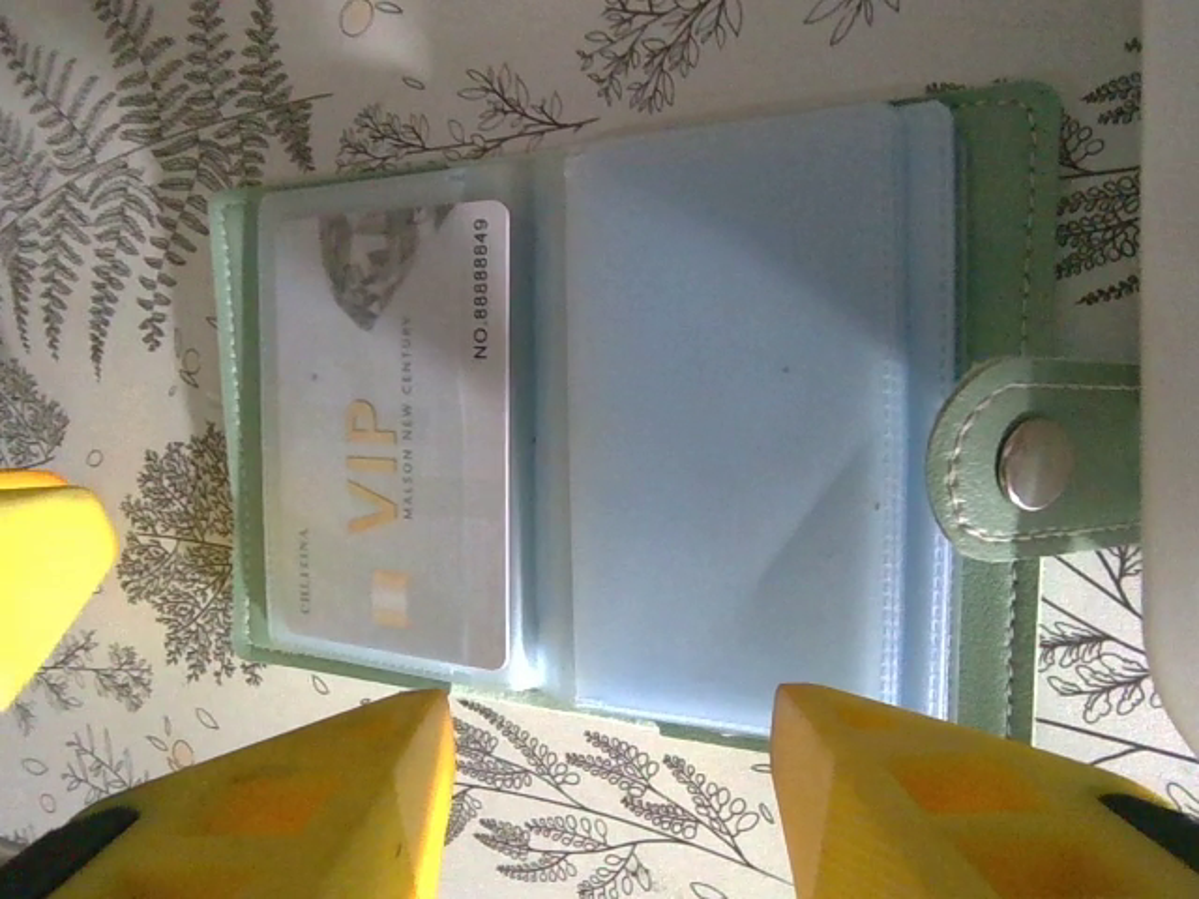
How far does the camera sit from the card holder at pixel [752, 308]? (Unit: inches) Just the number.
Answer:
4.4
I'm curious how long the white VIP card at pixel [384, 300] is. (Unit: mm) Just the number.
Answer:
87
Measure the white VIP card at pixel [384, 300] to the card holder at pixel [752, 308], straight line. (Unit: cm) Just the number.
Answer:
7.0
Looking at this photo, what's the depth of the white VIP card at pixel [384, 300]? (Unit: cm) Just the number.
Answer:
13.8
